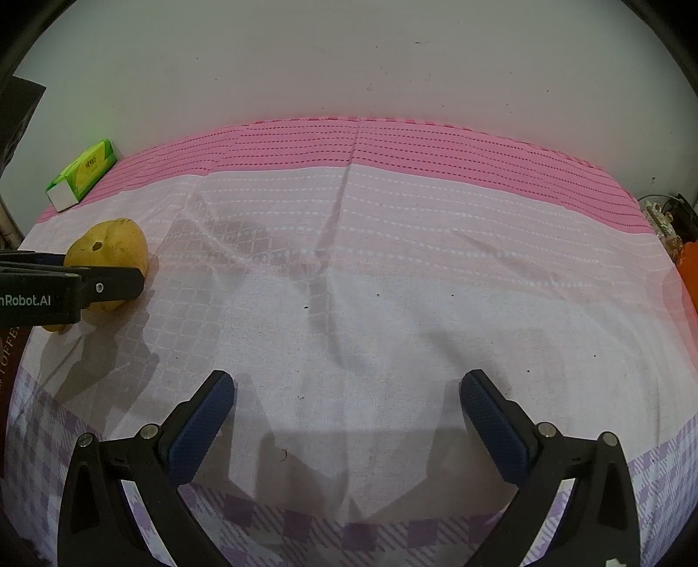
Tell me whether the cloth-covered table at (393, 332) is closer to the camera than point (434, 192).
yep
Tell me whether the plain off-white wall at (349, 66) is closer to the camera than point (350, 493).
nope
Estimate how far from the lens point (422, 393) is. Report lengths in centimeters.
11 centimeters
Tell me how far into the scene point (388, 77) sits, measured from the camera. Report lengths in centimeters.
25 centimeters
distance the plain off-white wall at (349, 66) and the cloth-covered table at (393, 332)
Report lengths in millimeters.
329 millimeters
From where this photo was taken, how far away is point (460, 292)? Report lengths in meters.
0.14 meters
